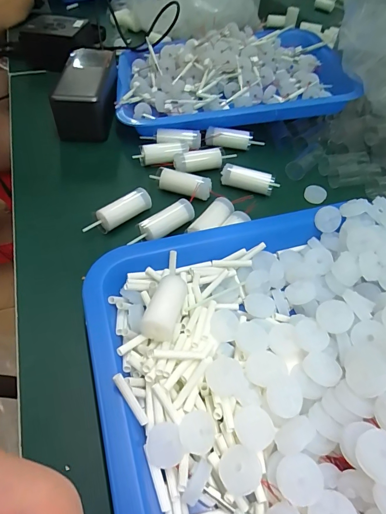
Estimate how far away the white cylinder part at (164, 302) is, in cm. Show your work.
Edge pixels: (175, 251), (143, 336)
Actual size ≈ 5.9 cm
Size in the image = √((175 − 143)² + (336 − 251)²) = 91 px
Focal length ≈ 330 px
Depth = focal length × actual size ÷ size in the image = 330 × 5.9 ÷ 91 = 21.4 cm
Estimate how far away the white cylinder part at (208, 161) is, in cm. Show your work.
Edge pixels: (173, 164), (236, 155)
Actual size ≈ 6.8 cm
Size in the image = √((236 − 173)² + (164 − 155)²) = 64 px
Depth = focal length × actual size ÷ size in the image = 330 × 6.8 ÷ 64 = 35.1 cm
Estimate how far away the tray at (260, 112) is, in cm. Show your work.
Edge pixels: (116, 115), (361, 84)
Actual size ≈ 31.6 cm
Size in the image = √((361 − 116)² + (115 − 84)²) = 247 px
Depth = focal length × actual size ÷ size in the image = 330 × 31.6 ÷ 247 = 42.2 cm
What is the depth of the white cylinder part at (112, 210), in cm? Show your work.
Edge pixels: (83, 232), (149, 195)
Actual size ≈ 6.7 cm
Size in the image = √((149 − 83)² + (232 − 195)²) = 76 px
Depth = focal length × actual size ÷ size in the image = 330 × 6.7 ÷ 76 = 29.1 cm
